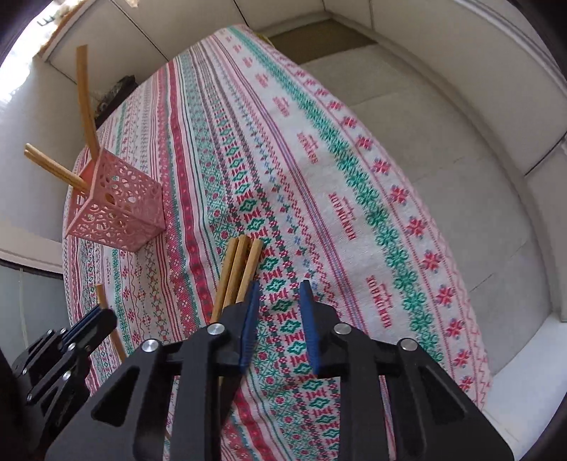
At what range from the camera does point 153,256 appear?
222 mm

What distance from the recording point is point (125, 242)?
0.210 metres

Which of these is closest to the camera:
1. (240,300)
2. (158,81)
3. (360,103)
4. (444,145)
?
(240,300)

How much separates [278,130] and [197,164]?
10.2 centimetres

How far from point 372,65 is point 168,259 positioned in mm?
875

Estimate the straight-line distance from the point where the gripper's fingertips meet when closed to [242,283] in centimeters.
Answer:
5.4

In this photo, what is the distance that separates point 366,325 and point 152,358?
5.42 inches

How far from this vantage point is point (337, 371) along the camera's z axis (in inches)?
2.58

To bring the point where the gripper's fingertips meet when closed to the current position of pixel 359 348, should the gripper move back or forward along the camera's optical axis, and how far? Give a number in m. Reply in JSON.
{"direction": "back", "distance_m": 0.063}

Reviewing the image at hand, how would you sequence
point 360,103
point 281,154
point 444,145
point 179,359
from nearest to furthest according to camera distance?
point 179,359 < point 281,154 < point 444,145 < point 360,103

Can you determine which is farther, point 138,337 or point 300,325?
point 138,337

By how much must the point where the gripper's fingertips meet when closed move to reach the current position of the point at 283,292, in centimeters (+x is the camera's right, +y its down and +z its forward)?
(0.2, 0.8, 3.7)

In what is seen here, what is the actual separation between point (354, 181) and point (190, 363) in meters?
0.167

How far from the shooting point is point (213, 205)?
0.207 m

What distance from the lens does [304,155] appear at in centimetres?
18.7

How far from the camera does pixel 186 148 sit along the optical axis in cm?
24.9

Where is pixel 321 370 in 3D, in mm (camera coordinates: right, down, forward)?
(15, 48, 65)

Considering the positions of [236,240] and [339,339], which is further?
[236,240]

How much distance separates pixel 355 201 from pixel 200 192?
0.156m

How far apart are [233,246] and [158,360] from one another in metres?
0.130

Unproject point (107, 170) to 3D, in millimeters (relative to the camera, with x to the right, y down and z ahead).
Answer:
(-169, -63, 158)

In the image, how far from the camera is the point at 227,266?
0.183 metres

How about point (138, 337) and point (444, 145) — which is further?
point (444, 145)

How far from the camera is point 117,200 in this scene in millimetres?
162

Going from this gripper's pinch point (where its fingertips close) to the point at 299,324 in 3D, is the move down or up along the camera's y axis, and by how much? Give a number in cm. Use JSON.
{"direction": "down", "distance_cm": 3.3}

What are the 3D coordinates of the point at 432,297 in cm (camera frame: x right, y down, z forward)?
(11.4, 4.7, 12.8)

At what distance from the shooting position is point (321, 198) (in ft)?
0.577
